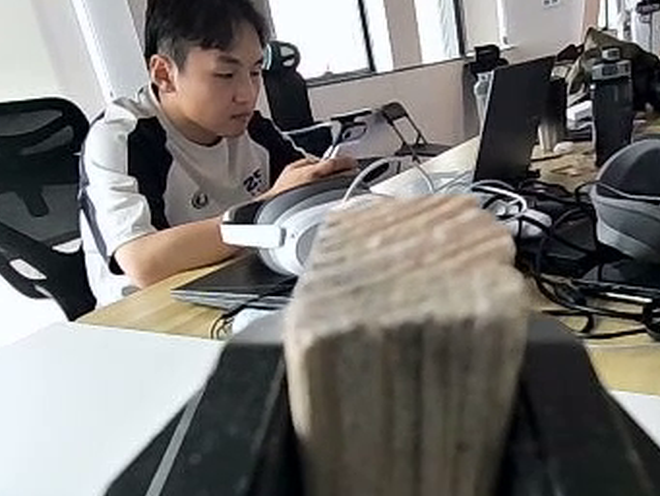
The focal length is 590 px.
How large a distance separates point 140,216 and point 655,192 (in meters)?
0.78

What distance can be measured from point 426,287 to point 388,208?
2.6cm

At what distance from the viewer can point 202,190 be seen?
1.18 m

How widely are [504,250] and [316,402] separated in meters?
0.03

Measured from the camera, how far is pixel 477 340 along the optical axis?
0.211 feet

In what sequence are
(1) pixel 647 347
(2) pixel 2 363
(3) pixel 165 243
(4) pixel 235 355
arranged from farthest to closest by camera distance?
(3) pixel 165 243 → (2) pixel 2 363 → (1) pixel 647 347 → (4) pixel 235 355

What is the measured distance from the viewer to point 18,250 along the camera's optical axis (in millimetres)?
1454

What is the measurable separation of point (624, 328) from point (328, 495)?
498mm

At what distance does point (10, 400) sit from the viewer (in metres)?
0.61

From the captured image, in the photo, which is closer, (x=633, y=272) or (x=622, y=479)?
(x=622, y=479)

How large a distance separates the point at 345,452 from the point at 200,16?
1078 millimetres

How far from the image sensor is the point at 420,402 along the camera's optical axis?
0.07 m

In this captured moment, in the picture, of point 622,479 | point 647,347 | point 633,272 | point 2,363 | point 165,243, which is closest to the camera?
point 622,479

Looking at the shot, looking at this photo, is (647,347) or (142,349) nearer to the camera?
(647,347)

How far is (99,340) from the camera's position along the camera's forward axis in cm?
72.6

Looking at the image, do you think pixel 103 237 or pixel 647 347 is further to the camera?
pixel 103 237

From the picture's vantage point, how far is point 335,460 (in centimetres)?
6.9

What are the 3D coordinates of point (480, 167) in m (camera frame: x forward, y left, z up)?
(0.960, -0.252, 0.134)

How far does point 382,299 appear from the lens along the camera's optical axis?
2.71 inches

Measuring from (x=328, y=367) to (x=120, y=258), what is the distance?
0.99 m

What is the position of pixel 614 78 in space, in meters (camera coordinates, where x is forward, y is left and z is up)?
(1.058, -0.532, 0.318)

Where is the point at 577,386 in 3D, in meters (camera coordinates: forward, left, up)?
(0.066, -0.029, -0.017)

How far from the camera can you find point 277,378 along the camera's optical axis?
0.07 meters
